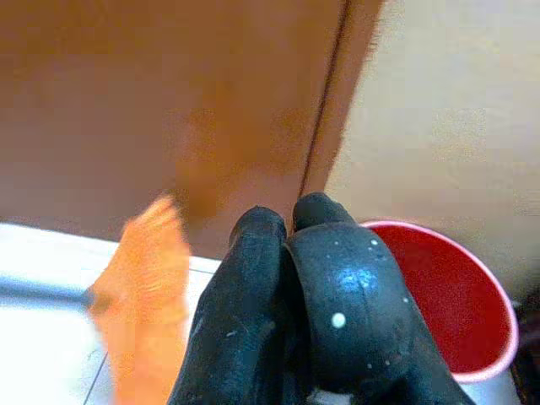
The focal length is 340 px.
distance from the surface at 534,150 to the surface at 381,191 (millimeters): 205
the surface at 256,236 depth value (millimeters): 72
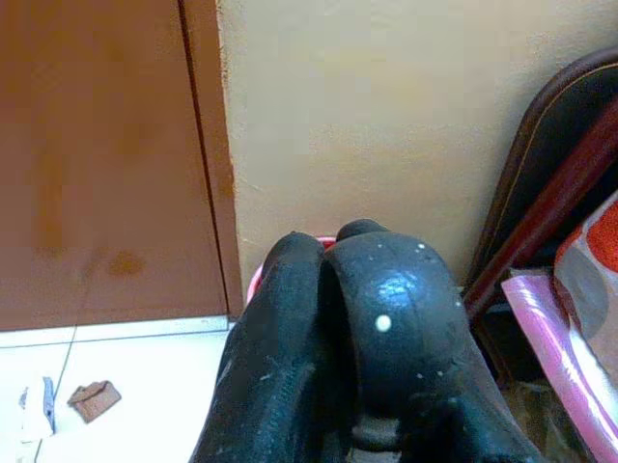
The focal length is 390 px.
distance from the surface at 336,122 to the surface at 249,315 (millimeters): 508
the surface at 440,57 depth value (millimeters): 496
